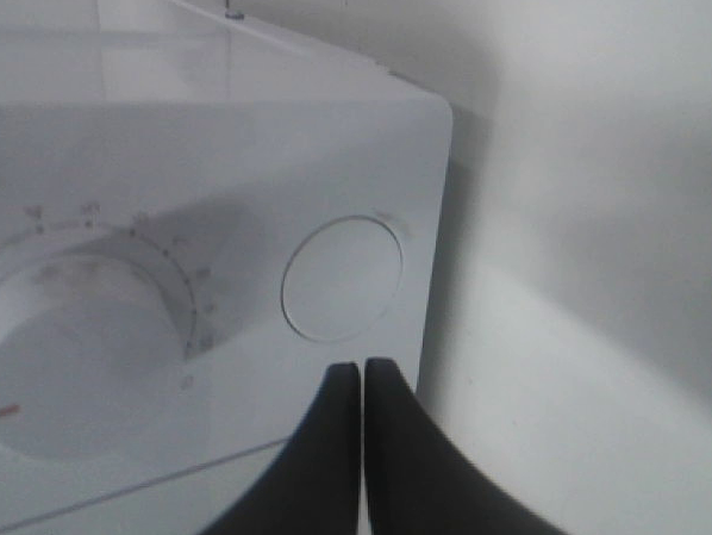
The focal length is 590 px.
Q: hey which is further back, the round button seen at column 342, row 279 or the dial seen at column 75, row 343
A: round button
